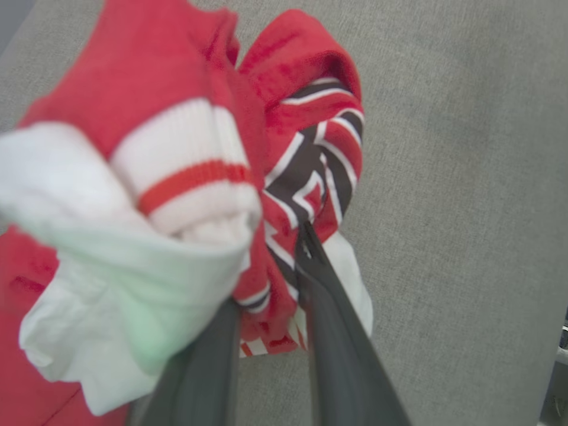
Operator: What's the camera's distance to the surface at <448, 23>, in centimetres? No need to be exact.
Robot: Close to 23 centimetres.
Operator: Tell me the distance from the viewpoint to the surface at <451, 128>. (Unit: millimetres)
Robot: Approximately 213 millimetres.
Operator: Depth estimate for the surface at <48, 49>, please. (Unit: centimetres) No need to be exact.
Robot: 20 centimetres, roughly.
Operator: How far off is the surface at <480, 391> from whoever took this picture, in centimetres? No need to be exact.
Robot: Somewhere near 19 centimetres.
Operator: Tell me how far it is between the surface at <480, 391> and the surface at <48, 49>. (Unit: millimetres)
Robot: It comes to 395 millimetres.
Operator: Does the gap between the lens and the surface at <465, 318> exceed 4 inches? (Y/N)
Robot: Y.
